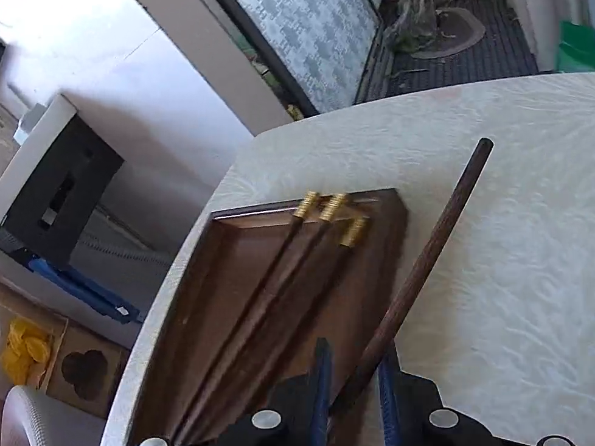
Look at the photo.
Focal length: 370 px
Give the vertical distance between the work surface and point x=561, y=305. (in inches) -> 0.0
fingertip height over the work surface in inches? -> 2.9
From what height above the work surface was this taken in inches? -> 7.4
